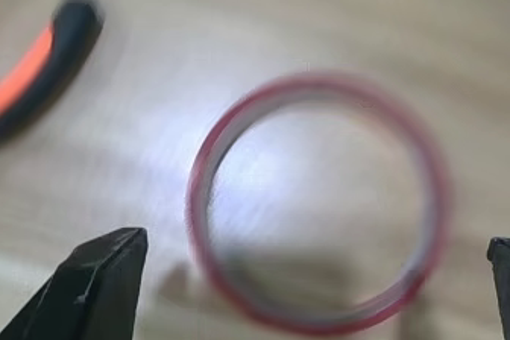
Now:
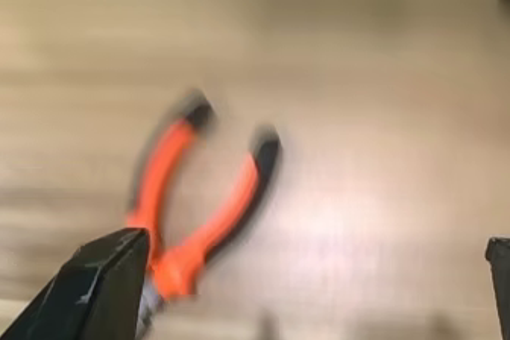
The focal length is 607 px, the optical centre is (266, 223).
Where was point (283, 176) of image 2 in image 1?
[91, 63]
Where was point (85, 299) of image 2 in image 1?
on the gripper
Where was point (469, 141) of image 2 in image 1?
[351, 75]
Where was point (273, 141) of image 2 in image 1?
[87, 13]
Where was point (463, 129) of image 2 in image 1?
[347, 57]
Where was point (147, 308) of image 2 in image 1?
out of view
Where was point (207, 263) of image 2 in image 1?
out of view
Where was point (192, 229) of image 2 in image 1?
out of view
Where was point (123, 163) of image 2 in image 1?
out of view
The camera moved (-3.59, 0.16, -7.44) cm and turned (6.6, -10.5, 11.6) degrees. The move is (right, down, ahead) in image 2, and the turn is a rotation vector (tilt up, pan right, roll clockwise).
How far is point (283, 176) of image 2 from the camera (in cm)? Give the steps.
In image 1: (91, 63)
Lens distortion: small
Without the rotation = (91, 63) rotated by (-6.6, 10.5, -11.6) degrees = (189, 165)
Parallax in x = 189 - 283 = -94 px
Pixels from centre = 189 - 266 = -77 px
Depth = (focal length · move right - pixels from centre · move ahead) / parallax = (607 · (-3.59) - (-77) · (-7.44)) / (-94) = (-2179.13 - 572.88) / (-94) = -2752.01 / (-94) = 29.3 cm
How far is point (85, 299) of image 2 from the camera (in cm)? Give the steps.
In image 1: it moves with the camera, so can't triangulate
Estimated depth ≈ 9.7 cm
